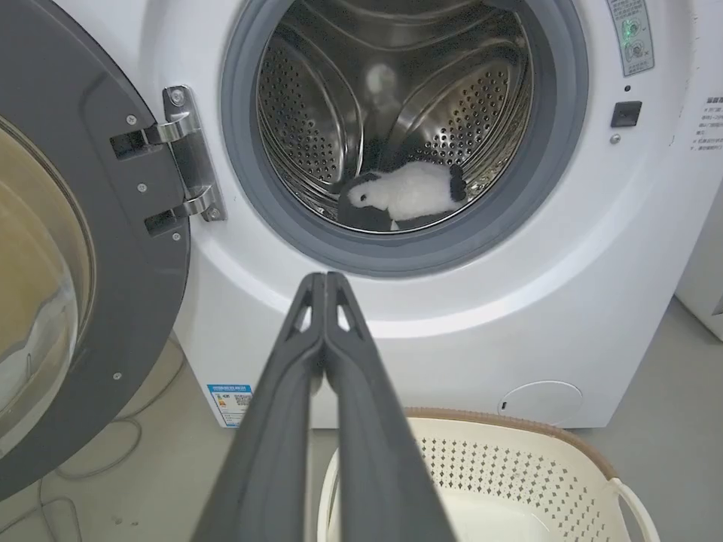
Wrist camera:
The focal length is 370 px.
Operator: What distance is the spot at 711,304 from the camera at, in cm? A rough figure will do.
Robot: Approximately 71 centimeters
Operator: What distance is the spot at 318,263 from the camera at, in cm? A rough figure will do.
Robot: Approximately 44 centimeters
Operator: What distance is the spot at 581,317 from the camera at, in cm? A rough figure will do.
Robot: Approximately 45 centimeters
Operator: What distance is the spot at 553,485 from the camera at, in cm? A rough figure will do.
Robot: Approximately 46 centimeters
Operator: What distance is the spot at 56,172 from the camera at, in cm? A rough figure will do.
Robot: Approximately 26 centimeters
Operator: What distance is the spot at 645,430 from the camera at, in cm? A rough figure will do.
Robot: Approximately 59 centimeters
